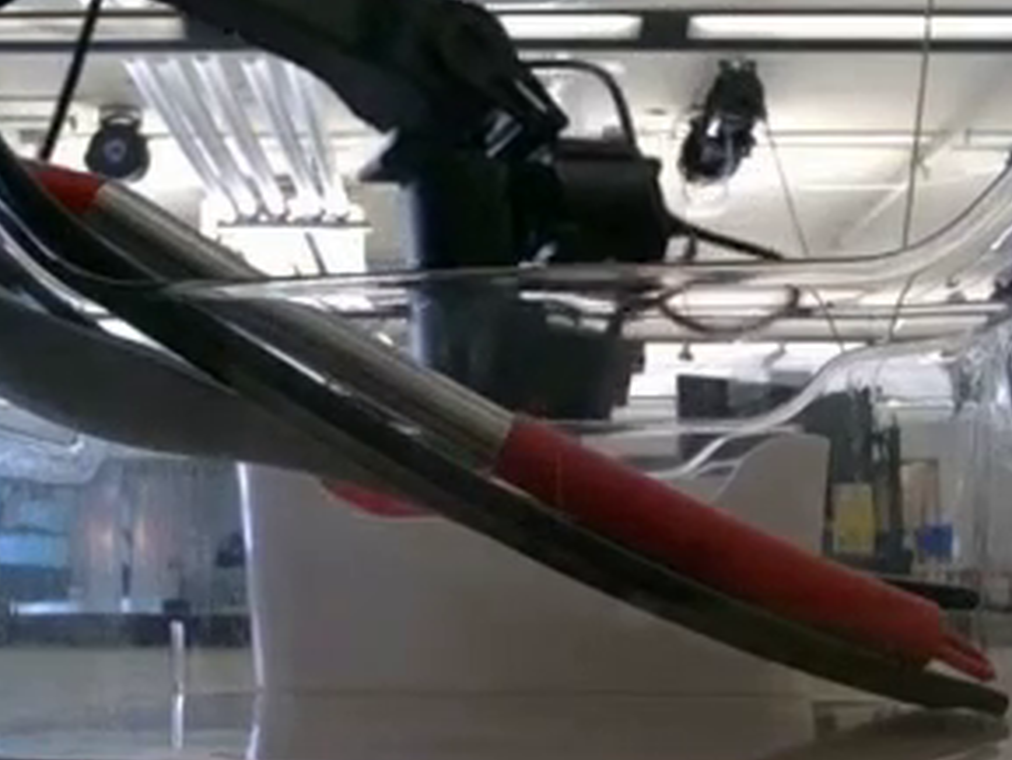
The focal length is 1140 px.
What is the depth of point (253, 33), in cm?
54.5
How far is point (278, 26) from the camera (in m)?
0.53
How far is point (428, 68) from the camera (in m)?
0.54
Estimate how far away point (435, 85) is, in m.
0.54
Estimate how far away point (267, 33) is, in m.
0.54
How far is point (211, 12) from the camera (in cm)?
53.6
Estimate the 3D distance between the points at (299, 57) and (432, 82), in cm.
7.1
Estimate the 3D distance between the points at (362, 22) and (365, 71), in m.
0.02
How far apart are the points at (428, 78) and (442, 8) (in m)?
0.04
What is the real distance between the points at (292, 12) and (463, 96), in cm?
8.7
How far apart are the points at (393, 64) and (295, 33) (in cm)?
5.0
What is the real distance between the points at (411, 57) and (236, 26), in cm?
8.6
